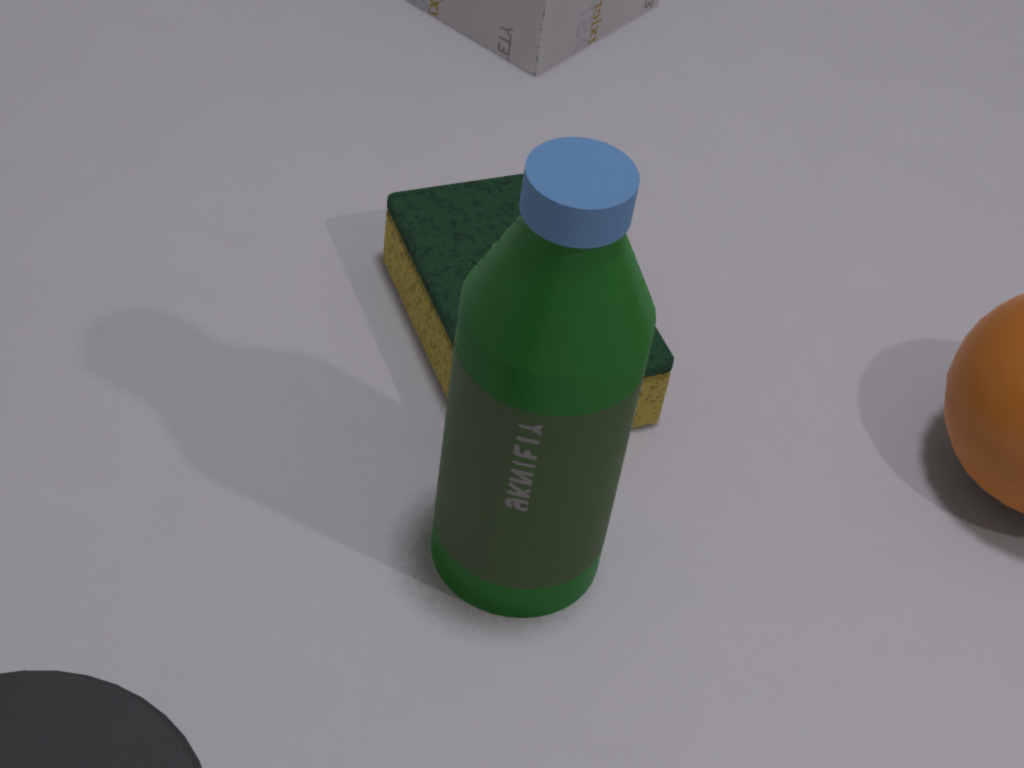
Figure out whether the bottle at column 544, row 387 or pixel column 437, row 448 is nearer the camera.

The bottle at column 544, row 387.

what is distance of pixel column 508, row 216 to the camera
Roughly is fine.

601 millimeters.

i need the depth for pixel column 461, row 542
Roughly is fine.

500 millimeters.

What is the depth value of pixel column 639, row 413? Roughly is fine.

570 millimeters.

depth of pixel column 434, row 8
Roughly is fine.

741 millimeters.

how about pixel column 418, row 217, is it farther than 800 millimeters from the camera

No.

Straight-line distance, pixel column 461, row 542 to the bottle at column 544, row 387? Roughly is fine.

80 millimeters.

